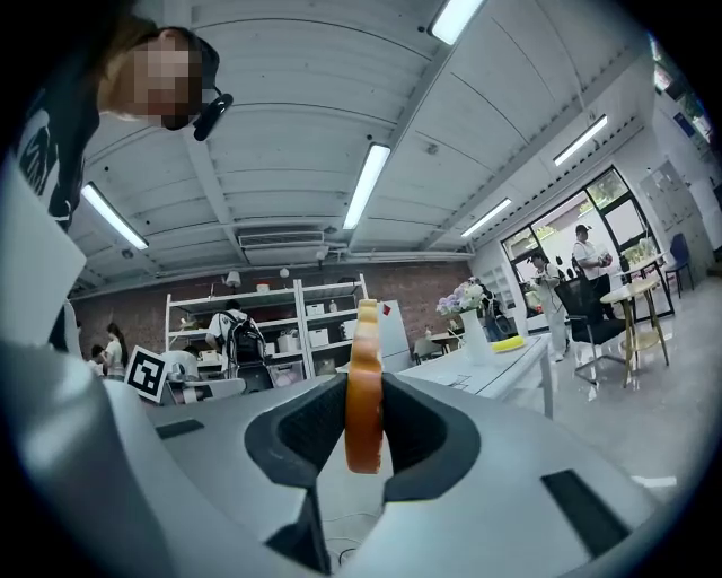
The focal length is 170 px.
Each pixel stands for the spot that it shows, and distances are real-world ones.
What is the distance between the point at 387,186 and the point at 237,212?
7.036ft

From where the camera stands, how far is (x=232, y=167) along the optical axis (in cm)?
133.4

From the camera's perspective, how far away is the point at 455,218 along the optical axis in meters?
3.002

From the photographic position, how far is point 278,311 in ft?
8.676

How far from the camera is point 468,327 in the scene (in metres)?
0.663

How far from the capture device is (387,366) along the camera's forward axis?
95.53 inches

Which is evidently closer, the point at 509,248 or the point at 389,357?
the point at 389,357

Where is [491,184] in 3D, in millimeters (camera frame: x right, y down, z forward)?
(2096, -1764, 2155)

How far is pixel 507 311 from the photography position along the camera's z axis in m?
3.431

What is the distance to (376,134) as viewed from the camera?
141.2 centimetres

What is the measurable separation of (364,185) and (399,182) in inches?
31.93

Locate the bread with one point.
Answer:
[364,390]

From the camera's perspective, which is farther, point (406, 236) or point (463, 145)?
point (406, 236)

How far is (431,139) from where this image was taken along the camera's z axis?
151.0 centimetres

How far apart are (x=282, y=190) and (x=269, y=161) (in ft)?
1.400

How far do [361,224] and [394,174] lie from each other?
2.901 ft

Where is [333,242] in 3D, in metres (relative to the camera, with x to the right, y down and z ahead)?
(-0.571, -0.907, 3.047)

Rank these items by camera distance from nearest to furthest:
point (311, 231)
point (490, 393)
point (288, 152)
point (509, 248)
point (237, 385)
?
point (237, 385), point (490, 393), point (288, 152), point (311, 231), point (509, 248)
